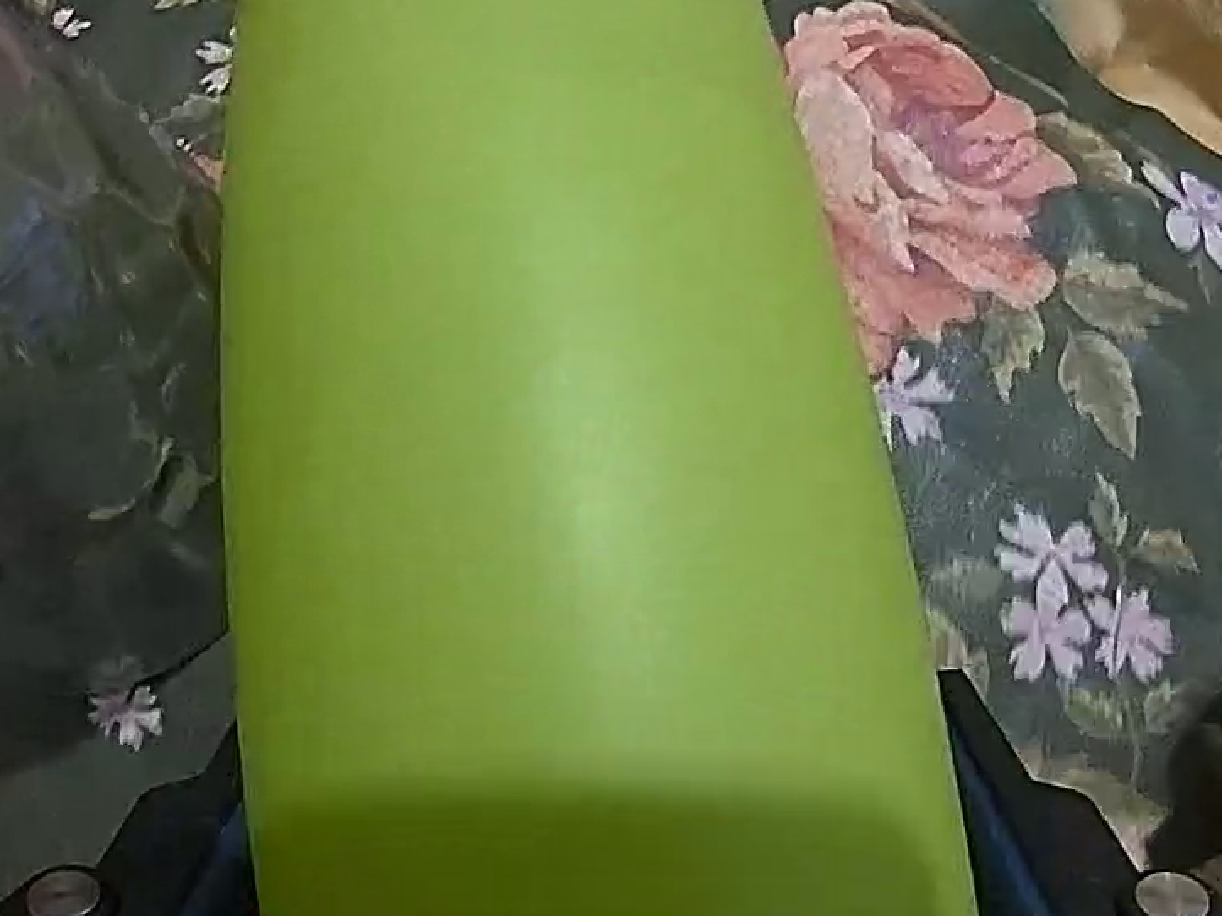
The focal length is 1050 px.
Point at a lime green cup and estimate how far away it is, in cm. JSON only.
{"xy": [612, 834], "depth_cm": 6.6}
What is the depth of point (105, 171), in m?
0.083
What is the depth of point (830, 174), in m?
0.146
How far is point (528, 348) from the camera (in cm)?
7.7
